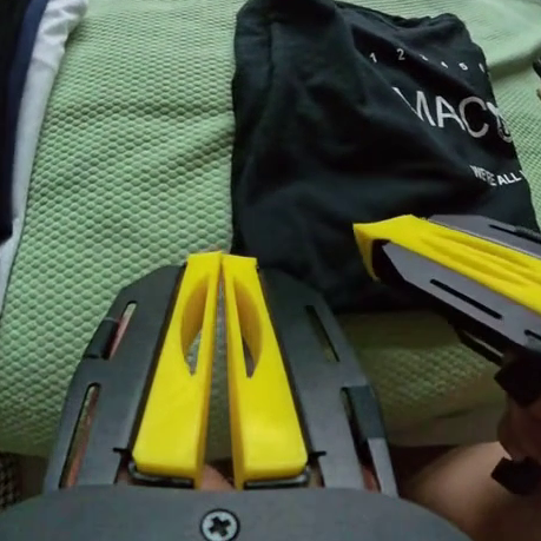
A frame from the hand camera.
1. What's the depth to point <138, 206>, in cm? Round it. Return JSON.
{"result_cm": 21}
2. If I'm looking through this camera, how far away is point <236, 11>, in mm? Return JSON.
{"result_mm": 294}
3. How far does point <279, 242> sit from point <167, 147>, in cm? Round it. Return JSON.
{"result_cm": 11}
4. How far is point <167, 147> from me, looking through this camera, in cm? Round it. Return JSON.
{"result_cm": 23}
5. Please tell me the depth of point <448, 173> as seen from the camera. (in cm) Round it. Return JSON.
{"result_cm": 24}
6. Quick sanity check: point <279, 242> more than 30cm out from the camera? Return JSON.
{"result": false}
